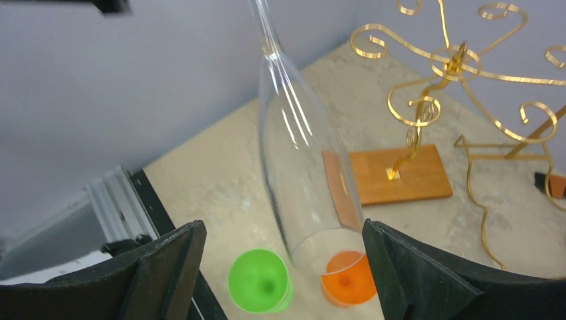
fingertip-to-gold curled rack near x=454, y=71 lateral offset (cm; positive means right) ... +20.1
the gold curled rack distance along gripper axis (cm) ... 23.5
